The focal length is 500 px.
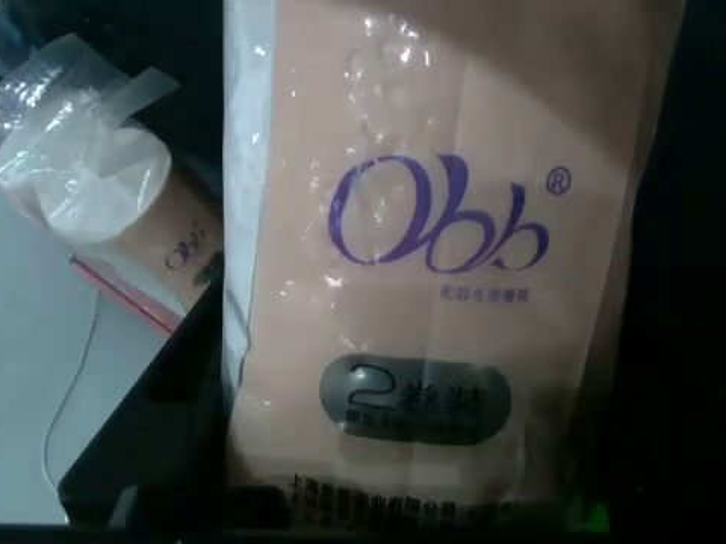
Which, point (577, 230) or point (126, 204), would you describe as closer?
point (577, 230)

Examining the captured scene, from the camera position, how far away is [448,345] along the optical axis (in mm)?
73

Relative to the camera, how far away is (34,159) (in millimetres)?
284

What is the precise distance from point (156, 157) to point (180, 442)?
0.21m

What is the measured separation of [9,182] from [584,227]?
0.33 meters

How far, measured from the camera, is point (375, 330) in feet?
0.24

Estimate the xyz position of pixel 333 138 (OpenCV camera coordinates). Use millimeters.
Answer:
(-4, -19, 69)

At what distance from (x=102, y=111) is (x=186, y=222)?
3.34 inches

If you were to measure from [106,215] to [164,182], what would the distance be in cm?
3.3

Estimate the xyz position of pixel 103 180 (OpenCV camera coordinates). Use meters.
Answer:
(-0.128, -0.045, 0.245)

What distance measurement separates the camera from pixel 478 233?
70 millimetres

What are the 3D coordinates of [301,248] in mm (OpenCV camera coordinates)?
(-9, -3, 74)

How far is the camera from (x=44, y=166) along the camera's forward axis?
0.914 feet

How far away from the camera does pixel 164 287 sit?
0.29 meters

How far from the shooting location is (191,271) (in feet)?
0.94

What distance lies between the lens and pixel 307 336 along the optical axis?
7.6cm

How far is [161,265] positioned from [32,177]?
0.09m

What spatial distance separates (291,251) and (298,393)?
0.073ft

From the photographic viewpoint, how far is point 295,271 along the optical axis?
7.5 cm

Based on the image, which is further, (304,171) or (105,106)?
(105,106)

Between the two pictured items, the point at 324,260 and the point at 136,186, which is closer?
the point at 324,260
